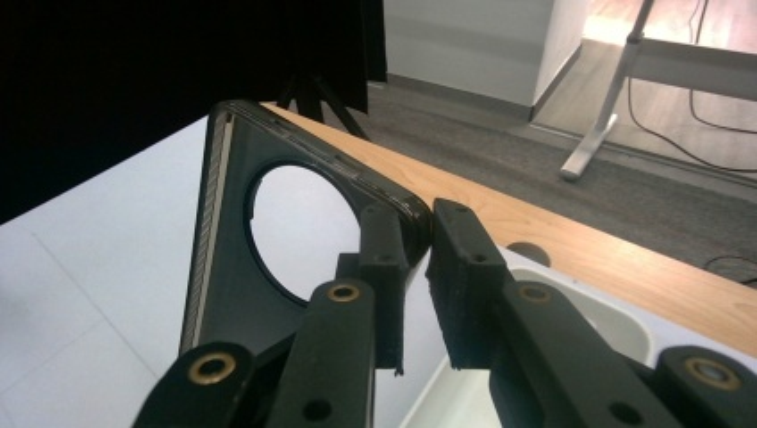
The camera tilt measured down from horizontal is 44°.
